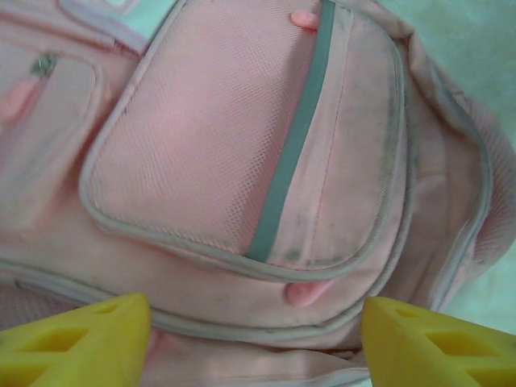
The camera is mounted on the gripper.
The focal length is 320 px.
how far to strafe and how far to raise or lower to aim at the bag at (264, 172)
0.5 cm right, 0.8 cm up
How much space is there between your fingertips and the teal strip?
Approx. 6.0 cm
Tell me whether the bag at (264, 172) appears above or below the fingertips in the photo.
Above
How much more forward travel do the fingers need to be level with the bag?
Approx. 9.0 cm
